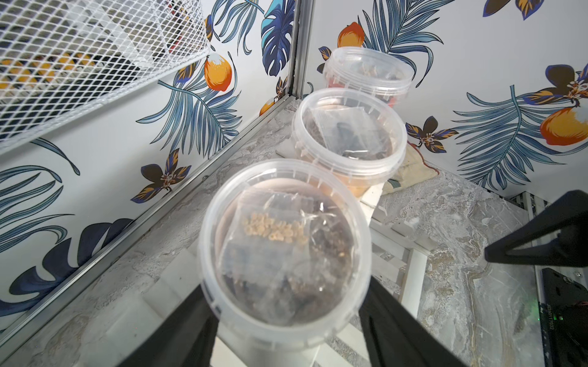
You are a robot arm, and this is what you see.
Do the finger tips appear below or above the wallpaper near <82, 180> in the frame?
below
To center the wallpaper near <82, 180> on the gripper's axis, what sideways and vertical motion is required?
left 32.6 cm, down 7.0 cm
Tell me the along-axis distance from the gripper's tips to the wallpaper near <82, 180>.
22.2 cm
